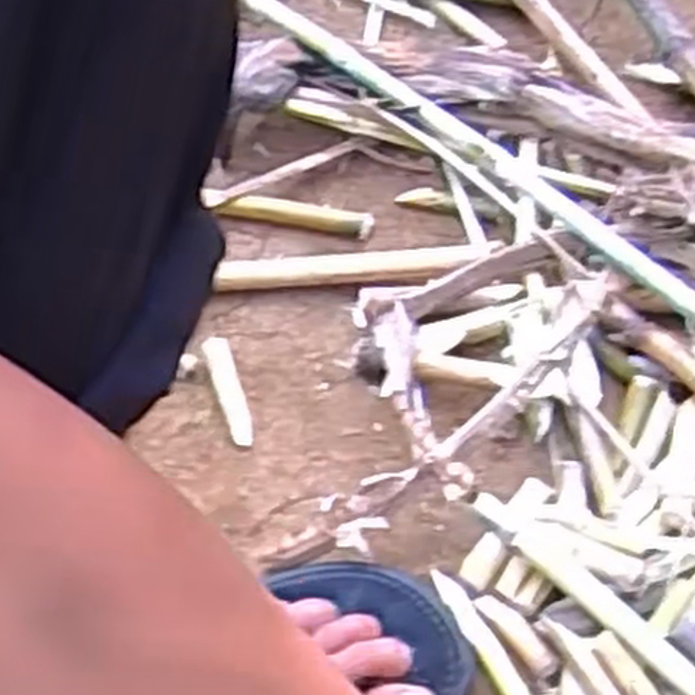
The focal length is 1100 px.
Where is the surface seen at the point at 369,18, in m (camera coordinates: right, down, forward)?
(0.016, -0.233, 0.785)

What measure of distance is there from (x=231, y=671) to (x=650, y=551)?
305mm

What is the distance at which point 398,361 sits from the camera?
589 millimetres

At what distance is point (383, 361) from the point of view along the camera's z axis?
23.76 inches

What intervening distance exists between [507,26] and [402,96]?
0.11 m

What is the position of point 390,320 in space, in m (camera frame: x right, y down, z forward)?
(0.025, -0.015, 0.619)

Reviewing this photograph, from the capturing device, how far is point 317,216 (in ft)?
2.26

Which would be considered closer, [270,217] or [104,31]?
[104,31]

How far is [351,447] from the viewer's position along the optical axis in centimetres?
61.7

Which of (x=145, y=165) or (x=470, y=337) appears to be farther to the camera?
(x=470, y=337)

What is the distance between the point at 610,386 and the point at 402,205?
0.18m

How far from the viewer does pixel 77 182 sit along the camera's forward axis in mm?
303

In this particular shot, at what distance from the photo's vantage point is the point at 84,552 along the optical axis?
0.27 metres

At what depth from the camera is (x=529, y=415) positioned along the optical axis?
1.955 feet

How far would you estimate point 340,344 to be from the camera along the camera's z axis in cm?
64.9

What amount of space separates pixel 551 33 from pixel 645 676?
426mm

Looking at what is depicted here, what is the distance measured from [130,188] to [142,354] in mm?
52

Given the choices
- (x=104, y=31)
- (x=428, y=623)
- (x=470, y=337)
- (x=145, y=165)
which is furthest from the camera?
(x=470, y=337)

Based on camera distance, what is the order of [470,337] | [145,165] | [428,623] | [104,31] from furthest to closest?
[470,337] > [428,623] > [145,165] > [104,31]

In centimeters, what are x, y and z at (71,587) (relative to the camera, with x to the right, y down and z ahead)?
(-6.5, 5.7, 26.4)

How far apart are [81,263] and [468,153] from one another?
0.39 metres

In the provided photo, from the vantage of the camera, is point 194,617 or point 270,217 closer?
point 194,617

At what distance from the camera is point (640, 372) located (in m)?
0.60
